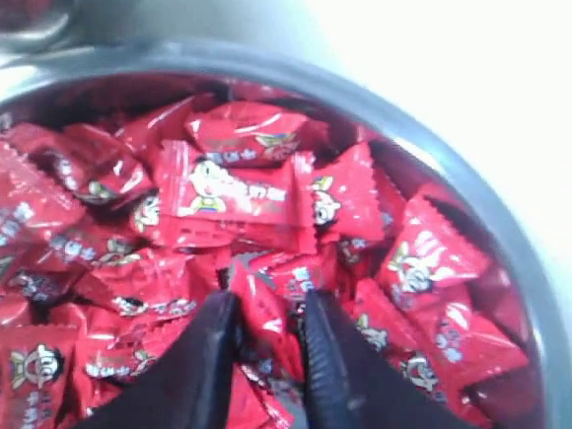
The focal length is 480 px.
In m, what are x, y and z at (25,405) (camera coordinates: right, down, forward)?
(-0.080, 0.059, 0.151)

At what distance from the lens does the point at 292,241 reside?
0.14m

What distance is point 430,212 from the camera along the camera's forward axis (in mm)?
141

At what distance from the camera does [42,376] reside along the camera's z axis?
15.4cm

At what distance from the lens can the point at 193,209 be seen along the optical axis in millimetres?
135

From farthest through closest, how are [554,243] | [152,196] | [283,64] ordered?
[554,243] > [152,196] > [283,64]

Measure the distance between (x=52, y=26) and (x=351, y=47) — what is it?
88mm

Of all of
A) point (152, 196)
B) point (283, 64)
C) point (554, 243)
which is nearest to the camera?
point (283, 64)

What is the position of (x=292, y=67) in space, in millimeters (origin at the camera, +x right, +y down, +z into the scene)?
(2, -37, 121)

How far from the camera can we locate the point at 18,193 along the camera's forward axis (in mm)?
134

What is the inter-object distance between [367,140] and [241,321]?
0.06 metres

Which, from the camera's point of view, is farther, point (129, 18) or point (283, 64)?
point (129, 18)

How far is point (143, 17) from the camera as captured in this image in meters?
0.15

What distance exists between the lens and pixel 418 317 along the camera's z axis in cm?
15.1

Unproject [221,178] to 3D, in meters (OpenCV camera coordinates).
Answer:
(-0.018, -0.010, 0.132)

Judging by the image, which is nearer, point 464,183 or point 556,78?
point 464,183

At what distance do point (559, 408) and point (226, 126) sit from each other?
0.12 m

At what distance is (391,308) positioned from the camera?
155 mm

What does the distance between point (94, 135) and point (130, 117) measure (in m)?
0.01

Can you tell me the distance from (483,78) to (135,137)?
0.11 meters

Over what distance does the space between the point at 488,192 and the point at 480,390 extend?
0.252 ft

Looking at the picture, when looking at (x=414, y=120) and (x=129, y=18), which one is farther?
(x=129, y=18)

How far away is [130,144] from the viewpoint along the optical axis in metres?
0.14
